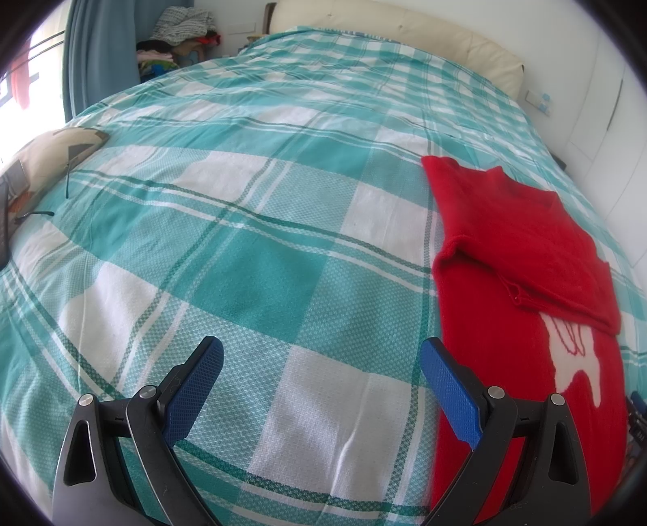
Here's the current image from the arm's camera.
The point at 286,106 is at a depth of 36 centimetres.
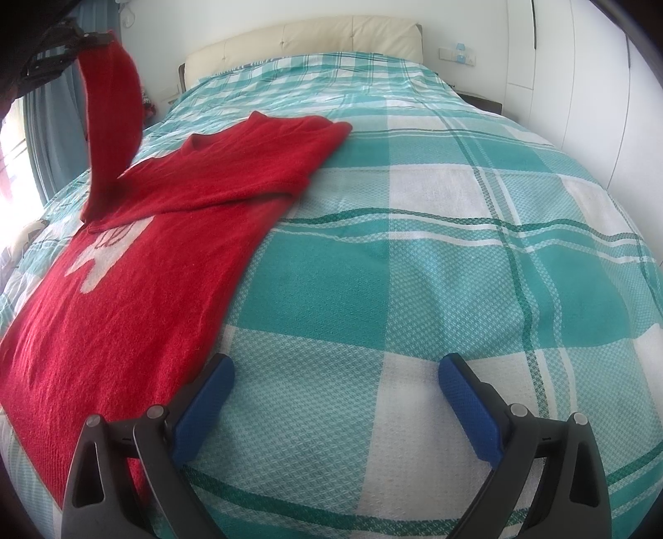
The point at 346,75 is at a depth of 95 centimetres.
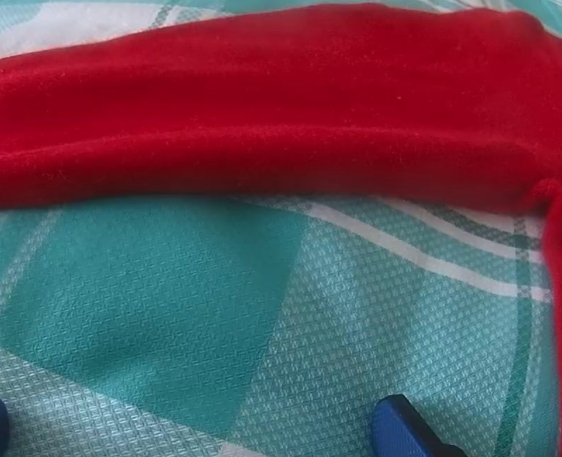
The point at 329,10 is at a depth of 19 centimetres.
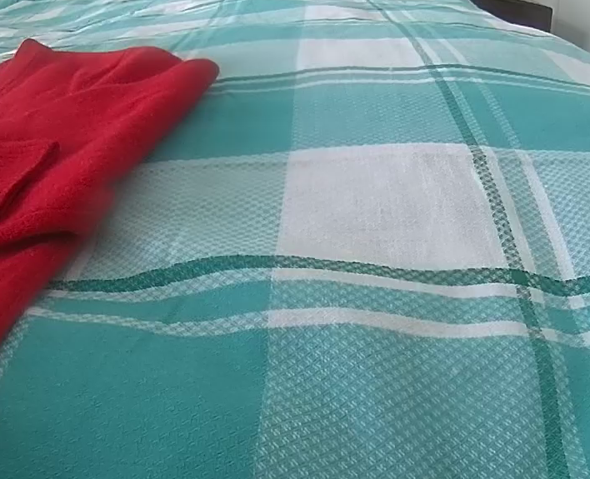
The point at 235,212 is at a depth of 19 centimetres.
